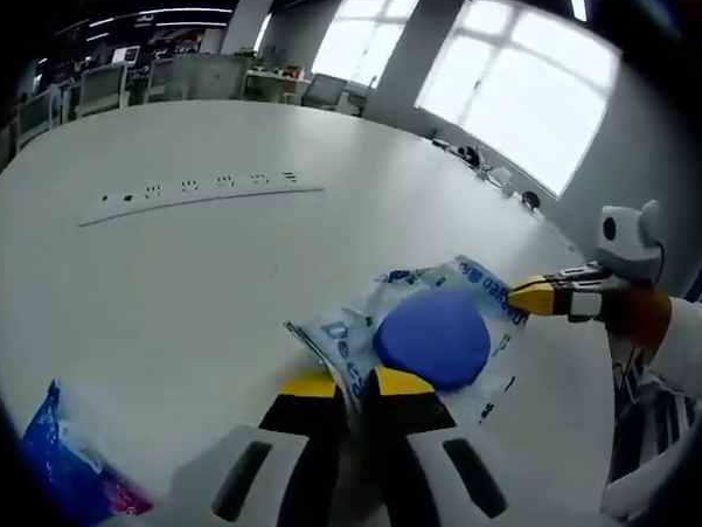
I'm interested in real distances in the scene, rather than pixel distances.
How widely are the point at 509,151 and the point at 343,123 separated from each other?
180.7 cm

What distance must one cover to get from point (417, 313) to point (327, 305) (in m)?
0.063

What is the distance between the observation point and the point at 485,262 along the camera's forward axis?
1.032ft

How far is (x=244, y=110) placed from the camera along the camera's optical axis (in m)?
0.501

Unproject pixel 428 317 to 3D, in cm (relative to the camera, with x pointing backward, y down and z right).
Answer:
(-16.5, 3.8, 5.4)

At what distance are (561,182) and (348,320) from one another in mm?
2250

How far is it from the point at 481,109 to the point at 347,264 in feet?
7.977

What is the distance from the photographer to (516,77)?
135.0cm

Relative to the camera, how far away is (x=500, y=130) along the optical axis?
167.5 centimetres

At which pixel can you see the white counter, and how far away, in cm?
(210, 276), 14.9 cm

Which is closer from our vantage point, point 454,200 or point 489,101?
point 454,200

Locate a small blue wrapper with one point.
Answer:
(65, 467)

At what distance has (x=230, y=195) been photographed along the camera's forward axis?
22.2cm

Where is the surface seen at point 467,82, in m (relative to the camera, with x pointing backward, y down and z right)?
(-1.725, -1.776, 1.130)

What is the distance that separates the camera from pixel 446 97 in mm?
1950

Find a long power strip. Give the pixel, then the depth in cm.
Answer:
(199, 192), 20.8 cm

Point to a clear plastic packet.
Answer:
(486, 290)

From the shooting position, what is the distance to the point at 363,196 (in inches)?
12.56

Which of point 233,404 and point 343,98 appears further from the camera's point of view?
point 343,98

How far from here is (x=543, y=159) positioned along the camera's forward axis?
1456 mm

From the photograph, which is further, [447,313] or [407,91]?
[407,91]
